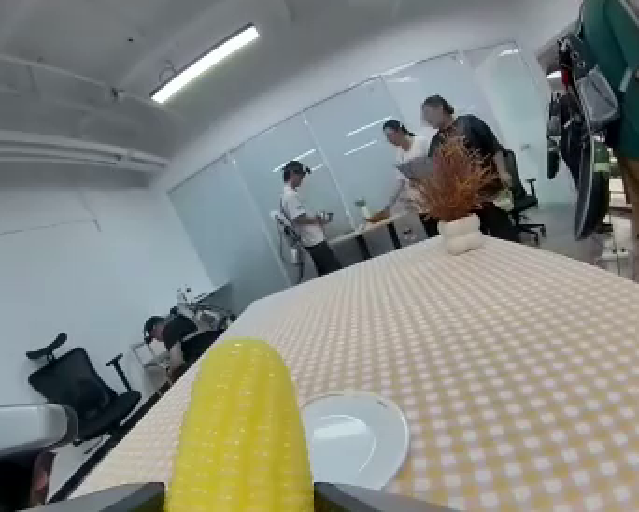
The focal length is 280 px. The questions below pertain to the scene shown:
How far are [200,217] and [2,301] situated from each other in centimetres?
281.0

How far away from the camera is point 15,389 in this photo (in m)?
1.06

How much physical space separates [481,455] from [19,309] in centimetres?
267.2

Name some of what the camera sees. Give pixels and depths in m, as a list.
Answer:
- white plate (355, 438): 0.214 m

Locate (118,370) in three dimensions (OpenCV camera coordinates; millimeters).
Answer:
(-1397, 755, 1527)

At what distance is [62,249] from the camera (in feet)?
6.58

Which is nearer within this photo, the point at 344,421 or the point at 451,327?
the point at 344,421

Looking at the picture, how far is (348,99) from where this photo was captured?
354.2 centimetres

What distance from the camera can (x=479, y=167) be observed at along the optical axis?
2.118 ft

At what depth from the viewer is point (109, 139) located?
10.339 ft

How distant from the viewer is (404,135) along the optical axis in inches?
109.87

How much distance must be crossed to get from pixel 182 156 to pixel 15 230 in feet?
8.30

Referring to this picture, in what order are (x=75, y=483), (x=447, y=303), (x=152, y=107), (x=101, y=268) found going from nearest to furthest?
(x=447, y=303)
(x=75, y=483)
(x=101, y=268)
(x=152, y=107)

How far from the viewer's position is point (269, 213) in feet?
12.46

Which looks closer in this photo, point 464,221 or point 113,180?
point 464,221

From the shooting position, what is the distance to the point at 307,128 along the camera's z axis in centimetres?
363.0

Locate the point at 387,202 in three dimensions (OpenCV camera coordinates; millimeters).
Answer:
(822, -648, 3610)

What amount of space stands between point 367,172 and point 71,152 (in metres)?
3.23
